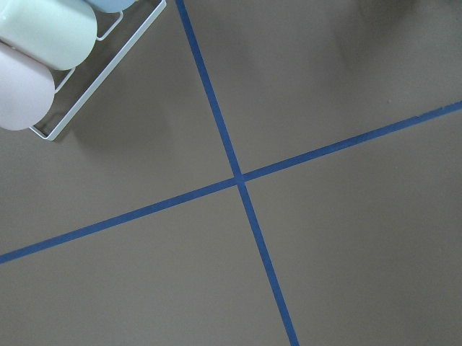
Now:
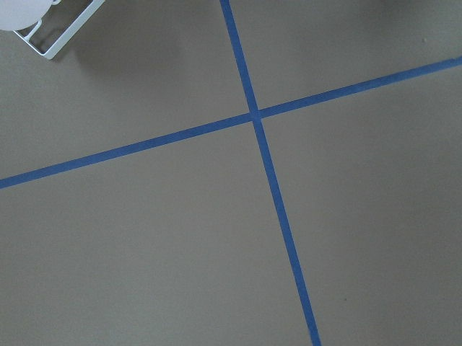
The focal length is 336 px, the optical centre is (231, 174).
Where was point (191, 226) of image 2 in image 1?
[187, 285]
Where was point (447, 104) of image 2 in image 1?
[415, 158]
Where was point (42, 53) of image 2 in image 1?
[45, 137]
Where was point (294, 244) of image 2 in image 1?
[283, 296]
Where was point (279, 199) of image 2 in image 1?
[266, 255]
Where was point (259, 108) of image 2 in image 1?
[242, 172]
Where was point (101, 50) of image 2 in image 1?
[97, 129]
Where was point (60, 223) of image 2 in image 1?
[67, 289]
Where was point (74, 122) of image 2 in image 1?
[76, 196]
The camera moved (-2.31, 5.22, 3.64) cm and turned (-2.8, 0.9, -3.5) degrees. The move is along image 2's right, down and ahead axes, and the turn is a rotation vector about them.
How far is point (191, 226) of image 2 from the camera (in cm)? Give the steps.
Same point in image 1: (187, 285)
Lens distortion: small
Without the rotation = (187, 285) rotated by (2.8, -0.9, 3.5) degrees = (176, 264)
Parallax in y = 264 - 226 = 38 px
Pixels from centre = 264 - 174 = 90 px
Depth = (focal length * move down - pixels from centre * move ahead) / parallax = (336 * 5.22 - 90 * 3.64) / 38 = (1753.92 - 327.6) / 38 = 1426.32 / 38 = 37.5 cm
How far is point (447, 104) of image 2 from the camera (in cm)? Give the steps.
Same point in image 1: (415, 158)
Lens distortion: small
Without the rotation = (415, 158) rotated by (2.8, -0.9, 3.5) degrees = (410, 153)
Parallax in y = 153 - 104 = 49 px
Pixels from centre = 153 - 174 = -21 px
Depth = (focal length * move down - pixels from centre * move ahead) / parallax = (336 * 5.22 - (-21) * 3.64) / 49 = (1753.92 - (-76.44)) / 49 = 1830.36 / 49 = 37.4 cm
